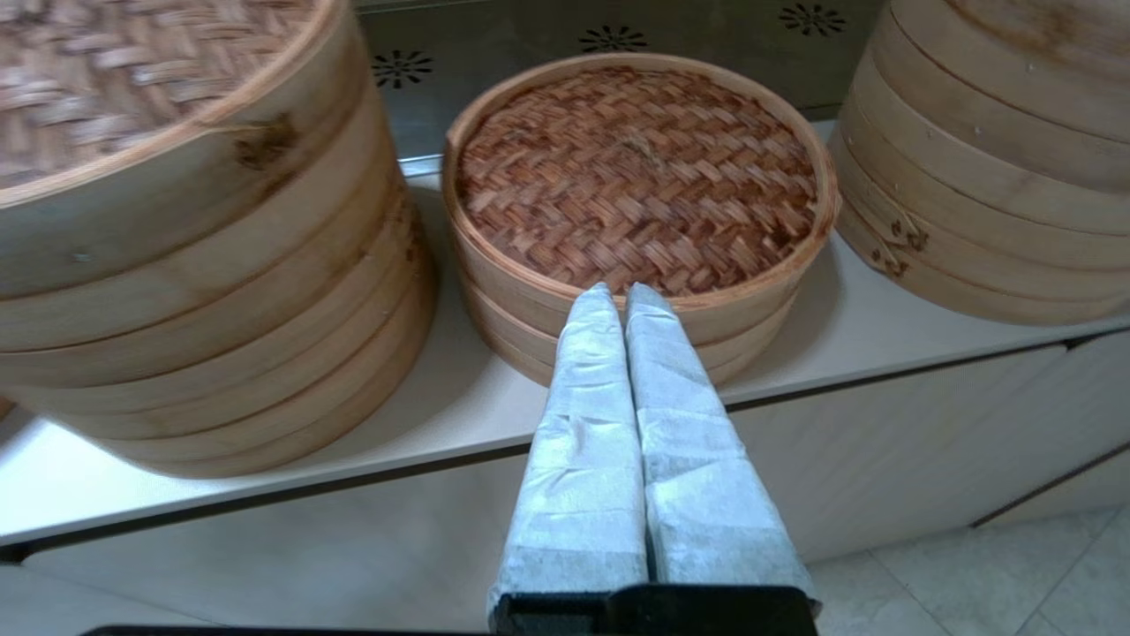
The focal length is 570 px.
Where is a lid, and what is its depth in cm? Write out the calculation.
Location: (637, 179)
Opposite edges: (458, 165), (816, 195)
Span in pixels = sqrt((816 - 458)^2 + (195 - 165)^2) = 359 px
True span ≈ 24.3 cm
Distance = focal length * true span / span in pixels = 570 * 24.3 / 359 = 38.6 cm
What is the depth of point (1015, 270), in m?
0.401
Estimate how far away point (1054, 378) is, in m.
0.494
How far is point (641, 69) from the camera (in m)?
0.452
